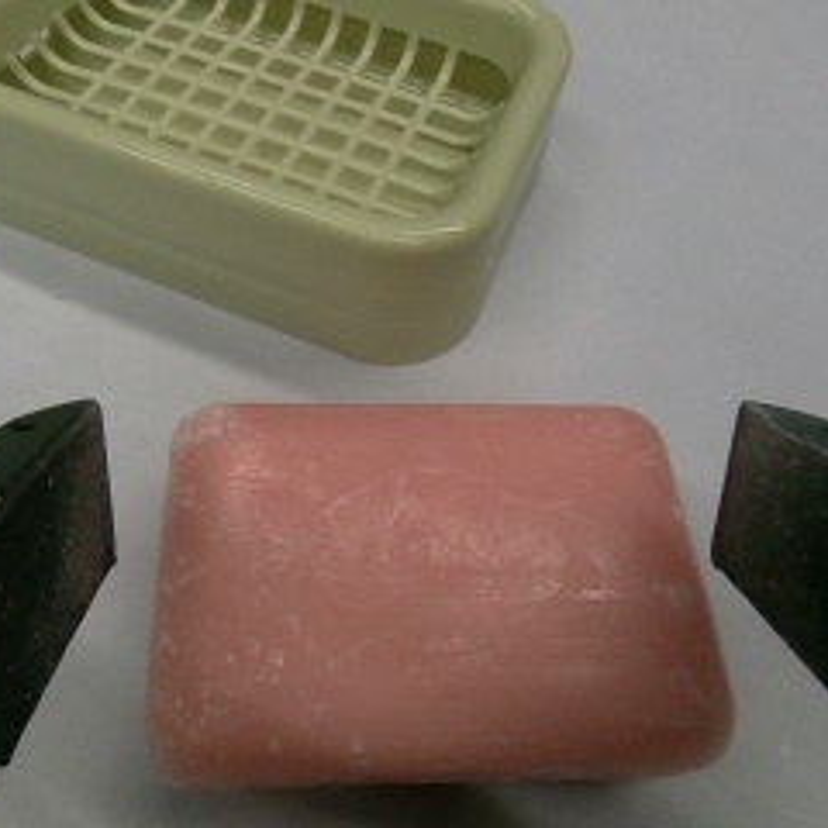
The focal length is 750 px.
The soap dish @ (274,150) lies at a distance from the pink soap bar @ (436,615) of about 11 centimeters.
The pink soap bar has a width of 5 centimeters.
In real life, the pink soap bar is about 7 centimeters long.
